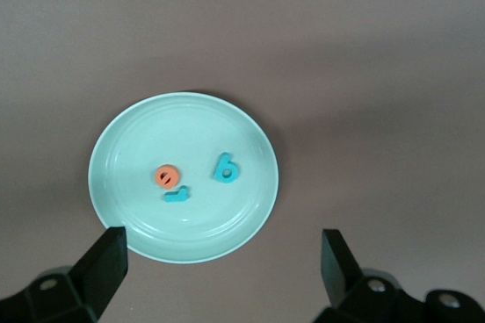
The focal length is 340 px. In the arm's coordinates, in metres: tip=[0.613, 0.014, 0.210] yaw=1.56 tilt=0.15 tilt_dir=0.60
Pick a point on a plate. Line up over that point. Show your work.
Plate: at (125, 165)
Spot straight below the gripper: (221, 123)
Error right in the image ≈ -0.107 m
Error up in the image ≈ -0.043 m
Image right, in the arm's axes = (cos(yaw), sin(yaw)) = (cos(1.56), sin(1.56)) = (0.011, 1.000)
Image up, in the arm's axes = (-sin(yaw), cos(yaw)) = (-1.000, 0.011)
Move = error right · image right + error up · image up = -0.107 · (0.011, 1.000) + (-0.043) · (-1.000, 0.011) = (0.042, -0.107) m
Goal = tip + move = (0.613, 0.014) + (0.042, -0.107) = (0.655, -0.093) m
Distance to move = √(0.042² + (-0.107)²) = 0.115 m
Already lined up (within 0.02 m)? 0.115 ≥ 0.02, so no
